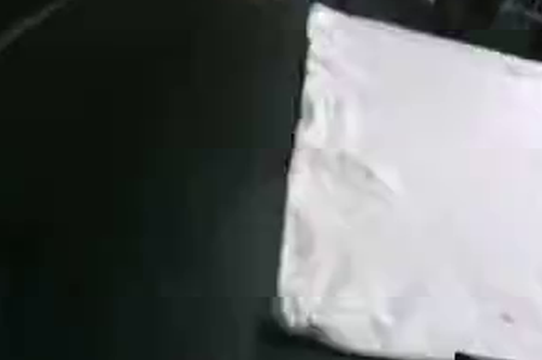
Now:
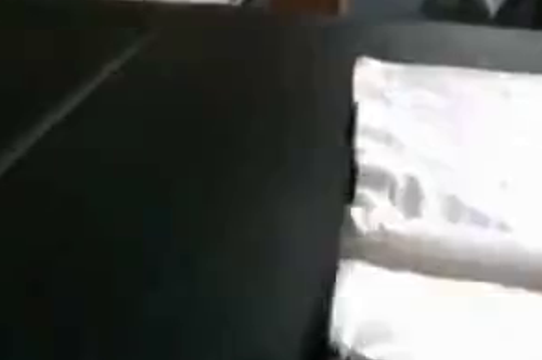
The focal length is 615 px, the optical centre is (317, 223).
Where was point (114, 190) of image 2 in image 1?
[37, 132]
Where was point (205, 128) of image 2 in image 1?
[129, 86]
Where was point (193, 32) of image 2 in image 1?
out of view
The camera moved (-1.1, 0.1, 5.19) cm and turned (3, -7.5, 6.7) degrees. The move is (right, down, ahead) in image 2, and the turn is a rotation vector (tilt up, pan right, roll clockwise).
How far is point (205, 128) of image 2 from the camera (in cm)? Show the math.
Match in image 1: (129, 86)
Lens distortion: small
Corrected for the turn = (129, 86) rotated by (-3, 7.5, -6.7) degrees = (203, 140)
Disparity in y = 140 - 128 = 12 px
Pixels from centre = 140 - 223 = -83 px
Depth = (focal length × move down - pixels from centre × move ahead) / disparity = (615 × 0.1 - (-83) × 5.19) / 12 = (61.5 - (-430.77)) / 12 = 492.27 / 12 = 41.0 cm
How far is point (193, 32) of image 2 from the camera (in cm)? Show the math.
Match in image 1: out of view, so can't triangulate
Depth by eye ≈ 57.2 cm
